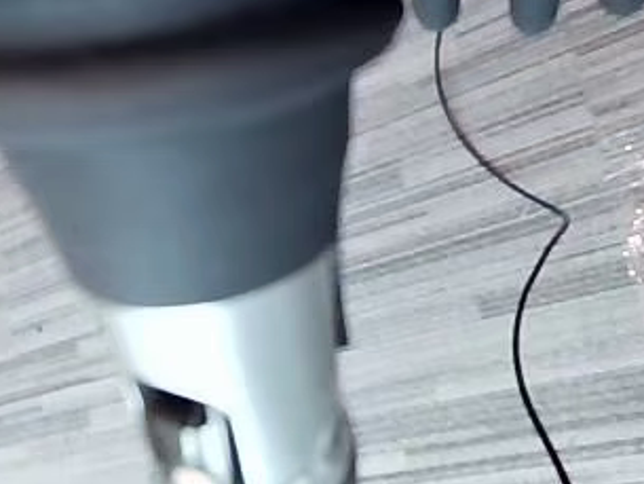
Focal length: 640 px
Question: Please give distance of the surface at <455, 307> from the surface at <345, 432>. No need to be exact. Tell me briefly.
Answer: Around 527 mm, point to point.

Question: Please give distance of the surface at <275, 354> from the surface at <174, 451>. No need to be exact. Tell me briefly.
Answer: Around 42 mm, point to point.

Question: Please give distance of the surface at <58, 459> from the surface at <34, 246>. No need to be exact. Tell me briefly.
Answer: Around 322 mm, point to point.

